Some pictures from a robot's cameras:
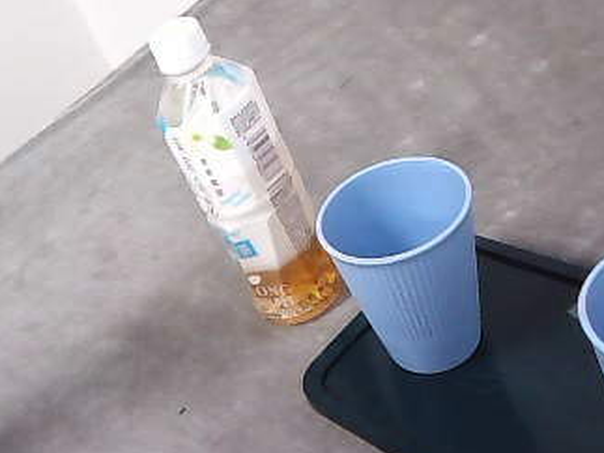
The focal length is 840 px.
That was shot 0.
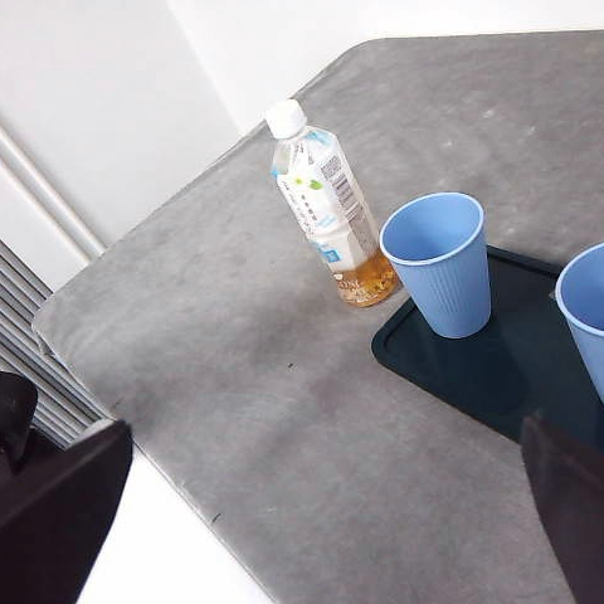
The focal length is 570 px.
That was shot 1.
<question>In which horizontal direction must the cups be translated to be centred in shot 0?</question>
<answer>Left</answer>
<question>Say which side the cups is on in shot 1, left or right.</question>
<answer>Right</answer>
